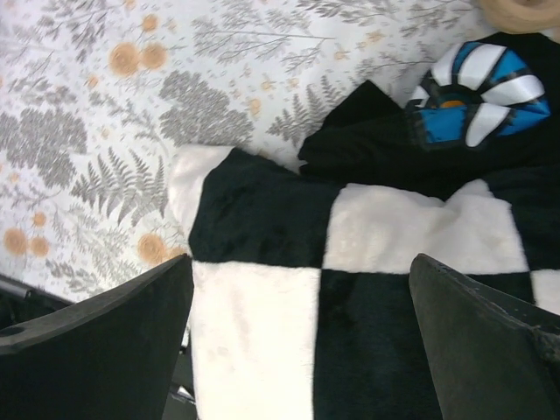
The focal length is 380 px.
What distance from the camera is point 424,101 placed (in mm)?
358

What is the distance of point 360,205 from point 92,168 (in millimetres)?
377

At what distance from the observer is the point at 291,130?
17.21 inches

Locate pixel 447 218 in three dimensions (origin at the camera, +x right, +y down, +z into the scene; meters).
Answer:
(0.129, 0.006, 0.283)

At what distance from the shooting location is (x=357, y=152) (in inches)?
13.61

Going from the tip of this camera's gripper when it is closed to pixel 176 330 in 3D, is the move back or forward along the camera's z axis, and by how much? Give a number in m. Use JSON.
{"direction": "back", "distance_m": 0.019}

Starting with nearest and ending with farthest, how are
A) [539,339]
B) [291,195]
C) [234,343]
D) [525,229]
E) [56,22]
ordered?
[539,339]
[525,229]
[234,343]
[291,195]
[56,22]

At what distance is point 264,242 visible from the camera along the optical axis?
1.039 ft

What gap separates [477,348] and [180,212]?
1.176 feet

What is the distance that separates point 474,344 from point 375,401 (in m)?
0.20

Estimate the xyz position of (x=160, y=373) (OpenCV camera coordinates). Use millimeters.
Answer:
(-36, 50, 116)

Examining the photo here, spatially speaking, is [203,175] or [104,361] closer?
[104,361]

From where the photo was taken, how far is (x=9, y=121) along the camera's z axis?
53.5 cm

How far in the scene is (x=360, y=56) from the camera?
0.41 meters

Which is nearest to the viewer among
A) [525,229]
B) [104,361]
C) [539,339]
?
[539,339]

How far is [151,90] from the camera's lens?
47.6cm

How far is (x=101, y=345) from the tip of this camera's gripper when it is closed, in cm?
8.0

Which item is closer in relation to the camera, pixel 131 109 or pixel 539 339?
pixel 539 339

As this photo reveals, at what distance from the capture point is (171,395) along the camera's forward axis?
1.709 feet

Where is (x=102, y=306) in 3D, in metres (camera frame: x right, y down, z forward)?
(-0.043, 0.024, 0.094)

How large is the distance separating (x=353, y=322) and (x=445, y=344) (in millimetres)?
171

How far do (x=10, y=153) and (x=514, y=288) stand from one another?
620 mm

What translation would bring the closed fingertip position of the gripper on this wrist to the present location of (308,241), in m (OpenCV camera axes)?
(0.015, 0.006, 0.154)

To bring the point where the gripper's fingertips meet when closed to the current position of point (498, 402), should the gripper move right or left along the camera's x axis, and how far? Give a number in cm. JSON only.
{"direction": "right", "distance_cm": 3.9}

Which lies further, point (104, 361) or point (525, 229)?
point (525, 229)

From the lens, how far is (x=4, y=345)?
0.06 m
